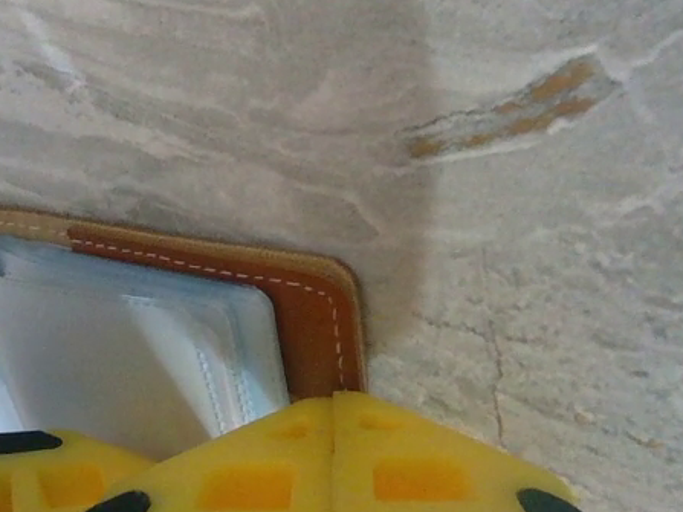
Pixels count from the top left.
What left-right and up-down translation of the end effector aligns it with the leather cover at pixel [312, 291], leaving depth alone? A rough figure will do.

left by 0cm, then up by 2cm

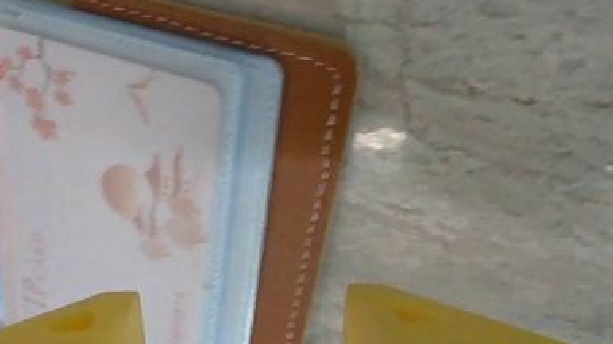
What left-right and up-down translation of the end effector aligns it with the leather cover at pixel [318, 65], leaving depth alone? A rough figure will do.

right by 1cm, then up by 3cm

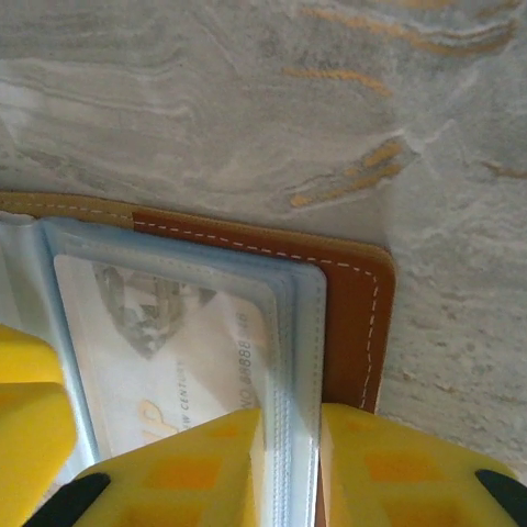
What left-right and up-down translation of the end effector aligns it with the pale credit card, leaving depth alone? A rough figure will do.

left by 3cm, then up by 1cm

